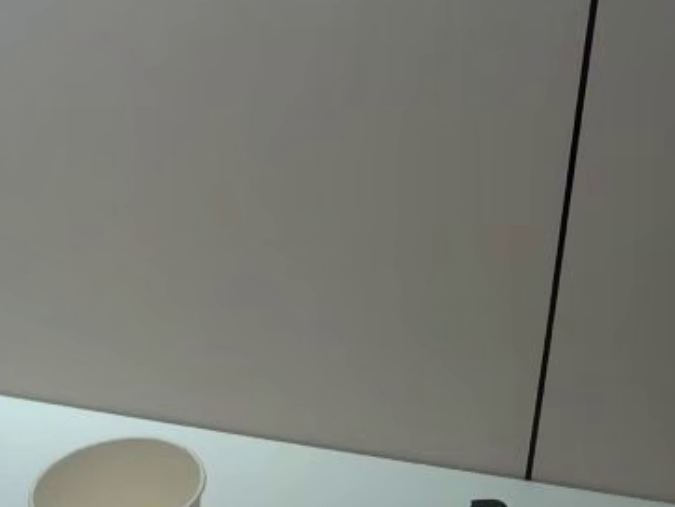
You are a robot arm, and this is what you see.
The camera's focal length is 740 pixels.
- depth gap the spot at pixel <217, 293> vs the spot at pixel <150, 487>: 6.6 inches
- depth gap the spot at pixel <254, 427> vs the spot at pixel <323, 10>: 3.9 inches
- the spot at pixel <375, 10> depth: 18.9 inches
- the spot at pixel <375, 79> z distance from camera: 19.4 inches
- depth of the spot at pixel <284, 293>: 21.6 inches
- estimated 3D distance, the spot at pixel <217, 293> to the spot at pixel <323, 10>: 8.6 inches
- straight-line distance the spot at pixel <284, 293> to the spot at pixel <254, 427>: 4.8 inches
